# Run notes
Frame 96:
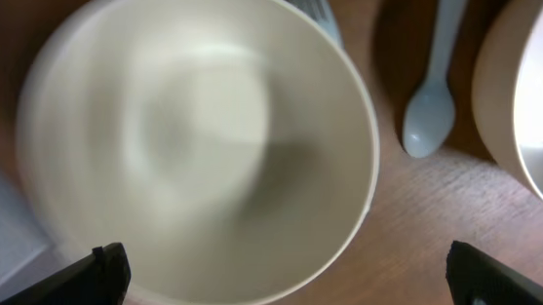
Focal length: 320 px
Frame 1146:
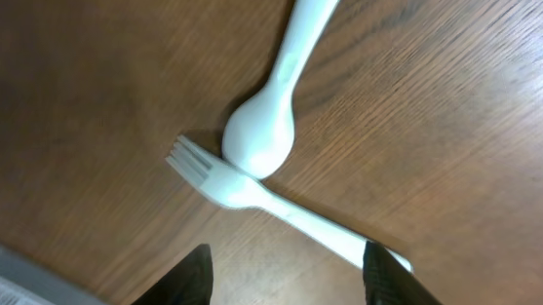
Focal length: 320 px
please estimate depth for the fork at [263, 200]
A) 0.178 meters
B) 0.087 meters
A)
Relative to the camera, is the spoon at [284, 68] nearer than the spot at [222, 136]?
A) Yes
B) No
A)
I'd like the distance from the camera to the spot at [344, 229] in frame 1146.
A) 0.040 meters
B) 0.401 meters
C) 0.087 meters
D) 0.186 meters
D)
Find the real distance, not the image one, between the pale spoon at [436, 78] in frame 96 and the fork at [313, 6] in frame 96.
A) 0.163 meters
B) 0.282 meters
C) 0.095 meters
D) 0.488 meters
C)
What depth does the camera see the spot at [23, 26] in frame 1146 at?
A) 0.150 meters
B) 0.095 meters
A)
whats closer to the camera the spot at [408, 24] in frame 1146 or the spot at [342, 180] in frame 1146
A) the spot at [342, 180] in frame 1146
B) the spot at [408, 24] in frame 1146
B)
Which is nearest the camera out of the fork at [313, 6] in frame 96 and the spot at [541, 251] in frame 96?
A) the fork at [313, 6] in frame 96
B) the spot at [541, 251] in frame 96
A)
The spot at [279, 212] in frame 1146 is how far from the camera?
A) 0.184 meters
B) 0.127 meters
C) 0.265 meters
A)
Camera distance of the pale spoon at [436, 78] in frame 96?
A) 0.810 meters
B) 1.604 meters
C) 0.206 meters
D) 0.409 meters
C)
